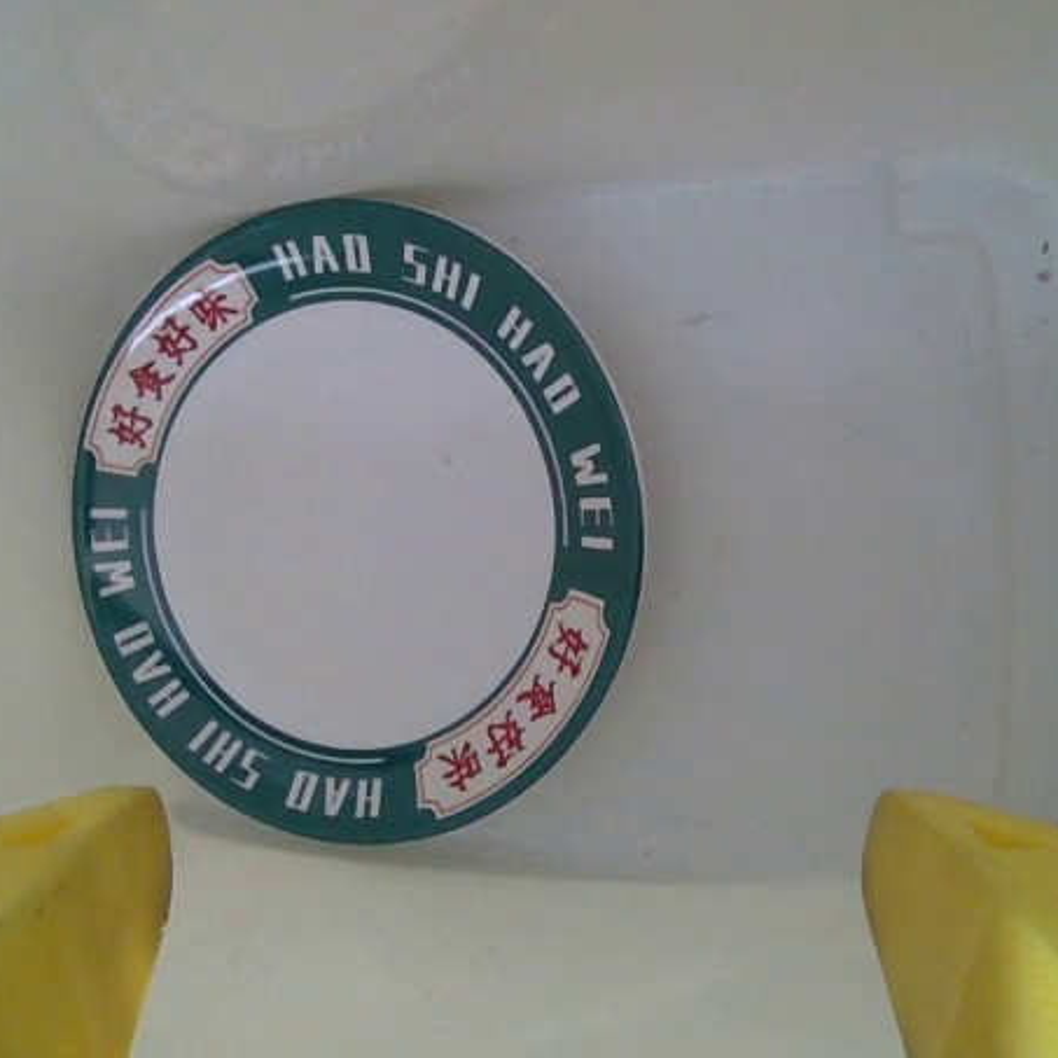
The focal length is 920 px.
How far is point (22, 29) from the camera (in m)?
0.324
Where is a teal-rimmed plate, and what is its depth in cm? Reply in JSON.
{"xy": [346, 510], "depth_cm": 26.2}
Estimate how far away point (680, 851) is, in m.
0.250
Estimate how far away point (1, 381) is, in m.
0.334
